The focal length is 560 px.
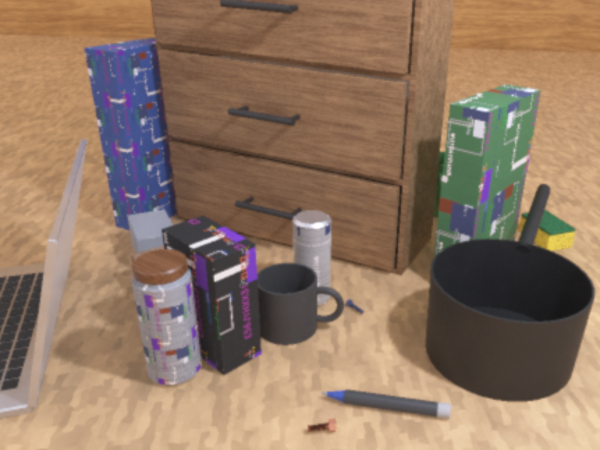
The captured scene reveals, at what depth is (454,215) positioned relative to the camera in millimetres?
789

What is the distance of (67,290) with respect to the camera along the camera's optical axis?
2.883 ft

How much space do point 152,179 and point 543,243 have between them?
0.706m

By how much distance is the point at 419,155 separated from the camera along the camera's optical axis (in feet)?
2.753

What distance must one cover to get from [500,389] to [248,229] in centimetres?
53.0

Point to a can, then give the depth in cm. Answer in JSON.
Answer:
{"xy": [313, 245], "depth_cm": 77.0}

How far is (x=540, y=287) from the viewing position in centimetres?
74.2

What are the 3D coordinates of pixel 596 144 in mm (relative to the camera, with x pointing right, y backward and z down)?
(855, -1514, -235)

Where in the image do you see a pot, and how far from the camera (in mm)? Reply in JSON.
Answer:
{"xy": [508, 293], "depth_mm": 776}

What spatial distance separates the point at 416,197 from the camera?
0.873 metres

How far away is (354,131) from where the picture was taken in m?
0.821

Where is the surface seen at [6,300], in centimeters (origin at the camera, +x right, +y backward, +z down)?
(-39.8, -83.6, 10.4)

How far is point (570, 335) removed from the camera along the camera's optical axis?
594mm

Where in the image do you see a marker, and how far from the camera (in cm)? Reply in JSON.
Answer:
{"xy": [391, 403], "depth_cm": 61.8}

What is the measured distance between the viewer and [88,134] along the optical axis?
5.167 ft

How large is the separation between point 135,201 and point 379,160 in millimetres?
445
